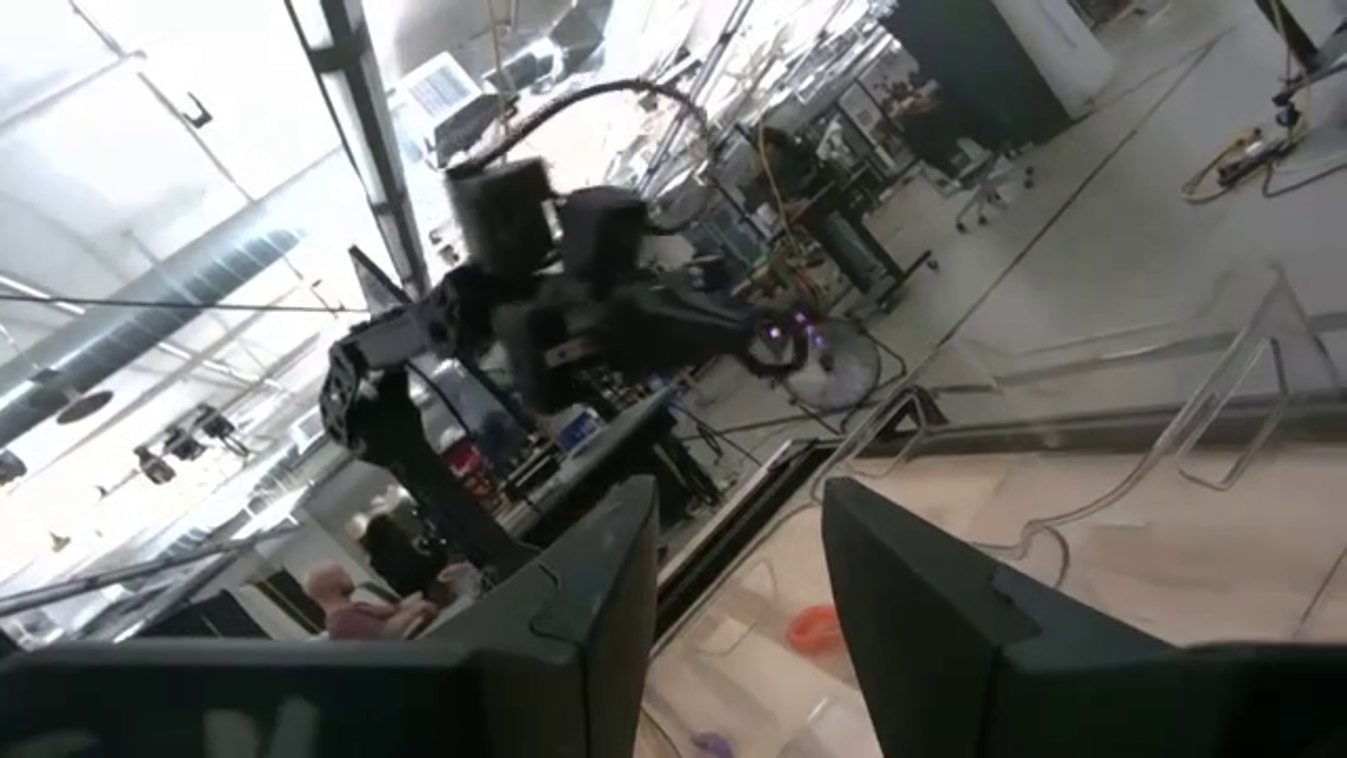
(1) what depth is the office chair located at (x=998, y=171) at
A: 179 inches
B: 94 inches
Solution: A
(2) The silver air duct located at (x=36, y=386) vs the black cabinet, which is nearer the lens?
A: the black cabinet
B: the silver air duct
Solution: B
